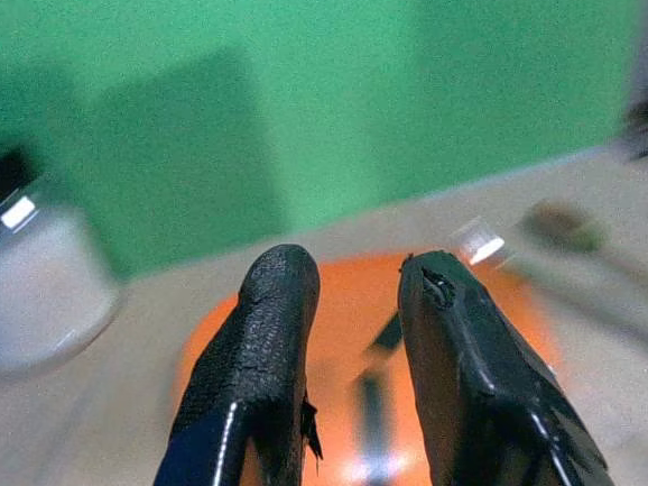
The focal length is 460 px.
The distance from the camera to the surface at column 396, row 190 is 48cm.
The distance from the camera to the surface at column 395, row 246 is 42cm.
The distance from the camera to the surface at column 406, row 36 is 40cm.
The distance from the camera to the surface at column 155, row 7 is 35cm.
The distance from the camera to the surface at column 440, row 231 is 43cm.
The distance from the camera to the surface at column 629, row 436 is 24cm.
